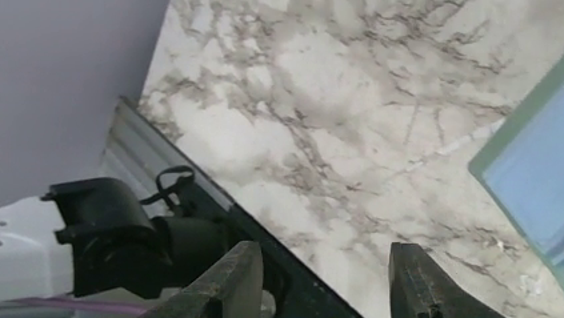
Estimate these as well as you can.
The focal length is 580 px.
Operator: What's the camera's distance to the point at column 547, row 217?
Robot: About 11.5in from the camera.
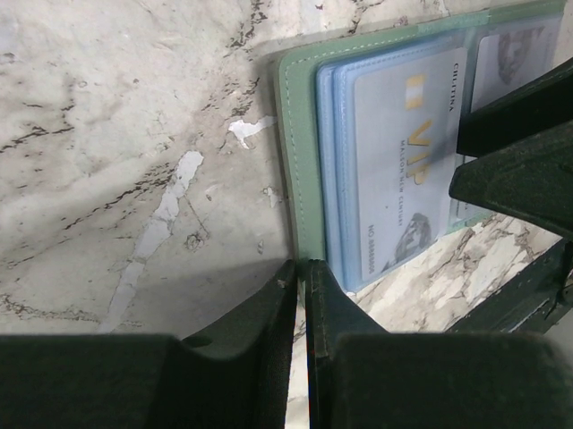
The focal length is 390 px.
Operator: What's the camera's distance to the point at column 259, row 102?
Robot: About 4.7in from the camera.
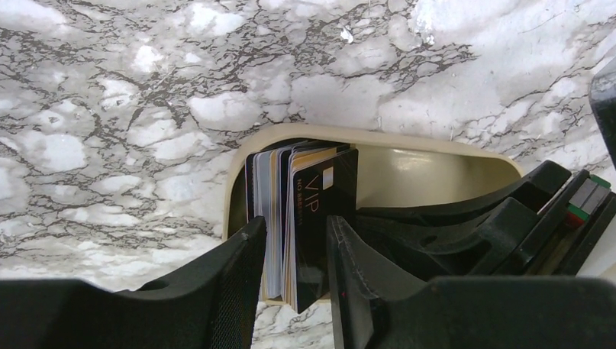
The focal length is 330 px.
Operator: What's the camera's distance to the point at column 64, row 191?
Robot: About 7.3in from the camera.
